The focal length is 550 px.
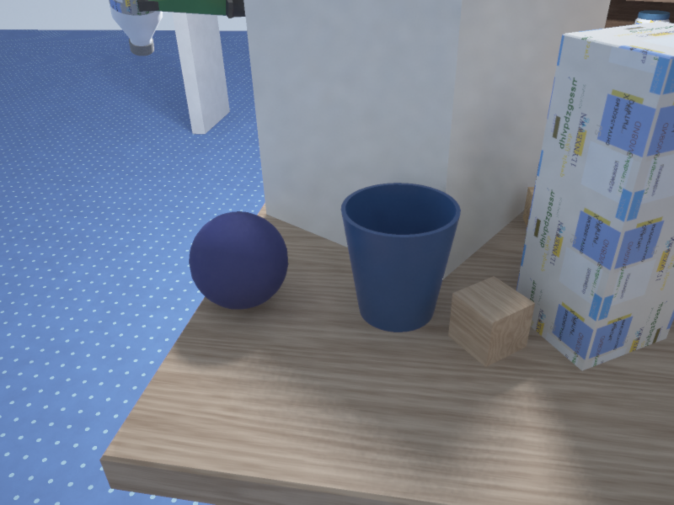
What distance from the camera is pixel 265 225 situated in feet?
1.306

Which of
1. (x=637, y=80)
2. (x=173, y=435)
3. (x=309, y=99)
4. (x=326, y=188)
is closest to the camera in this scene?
(x=637, y=80)

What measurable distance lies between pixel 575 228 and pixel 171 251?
1501 mm

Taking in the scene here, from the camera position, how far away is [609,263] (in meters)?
0.313

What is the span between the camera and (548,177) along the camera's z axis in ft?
1.125

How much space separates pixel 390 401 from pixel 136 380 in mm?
1014

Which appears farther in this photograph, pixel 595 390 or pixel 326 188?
pixel 326 188

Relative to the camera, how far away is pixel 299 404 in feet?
1.108

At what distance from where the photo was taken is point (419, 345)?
381 millimetres

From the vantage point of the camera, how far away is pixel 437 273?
370 millimetres

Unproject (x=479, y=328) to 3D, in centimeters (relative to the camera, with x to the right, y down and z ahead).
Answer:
(9.2, 4.9, 35.4)

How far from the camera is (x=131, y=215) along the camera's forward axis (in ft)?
6.224

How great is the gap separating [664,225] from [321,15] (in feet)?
0.890

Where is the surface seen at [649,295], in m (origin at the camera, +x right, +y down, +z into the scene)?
(0.196, 0.027, 0.344)

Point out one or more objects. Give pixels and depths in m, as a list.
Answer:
- ball (238, 260): 0.376 m
- cube (490, 320): 0.344 m
- cup (398, 262): 0.351 m
- box (605, 197): 0.305 m

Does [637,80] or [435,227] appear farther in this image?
[435,227]

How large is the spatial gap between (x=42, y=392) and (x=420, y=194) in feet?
3.642

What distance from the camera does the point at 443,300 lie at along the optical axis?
16.72 inches
